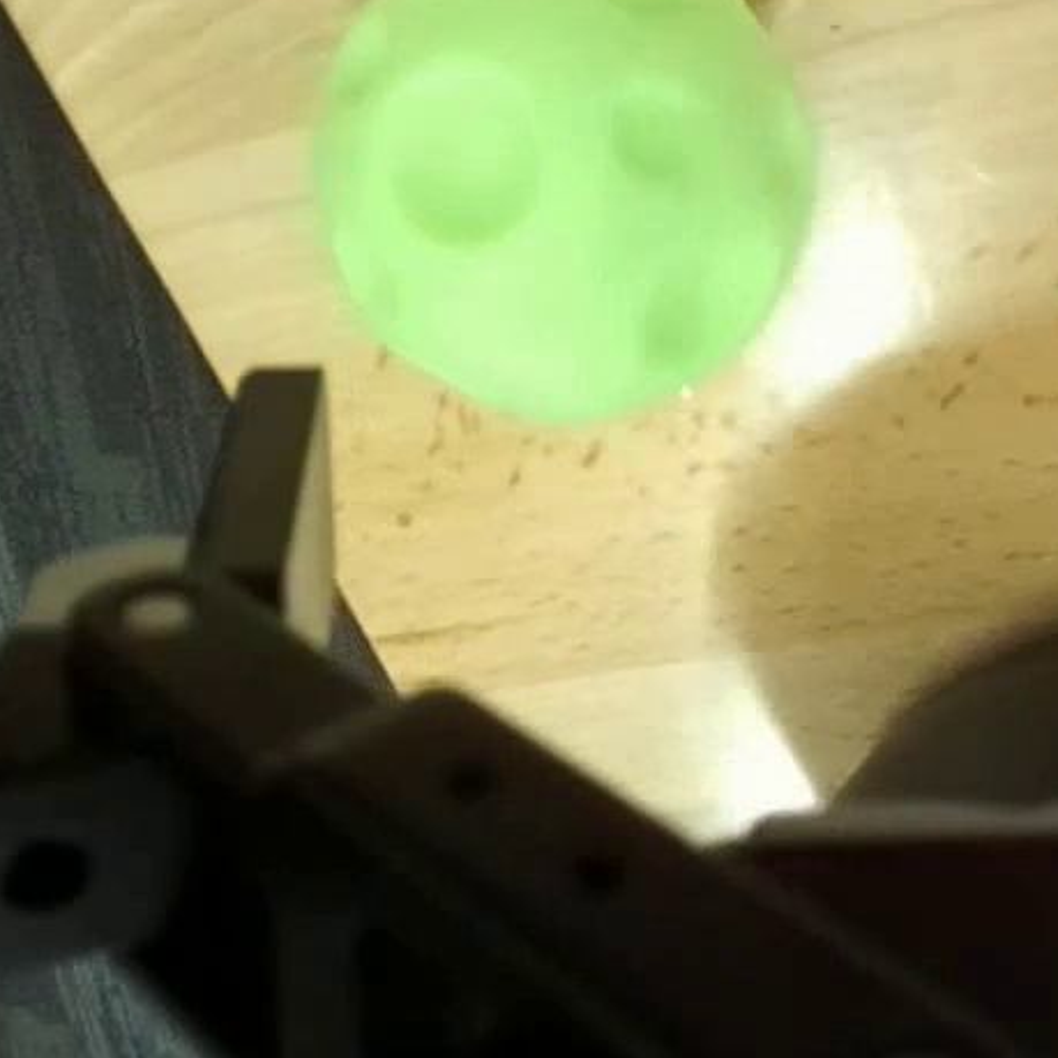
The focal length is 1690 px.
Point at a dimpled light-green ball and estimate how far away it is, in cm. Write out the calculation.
Position in the image: (565, 162)
Edge pixels: (340, 278), (782, 57)
Apparent size = √((782 - 340)² + (278 - 57)²) = 494 px
Actual size ≈ 6.1 cm
Depth = focal length × actual size / apparent size = 1690 × 6.1 / 494 = 20.9 cm
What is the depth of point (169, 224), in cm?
25.9
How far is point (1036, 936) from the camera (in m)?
0.086
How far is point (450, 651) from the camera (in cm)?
30.8
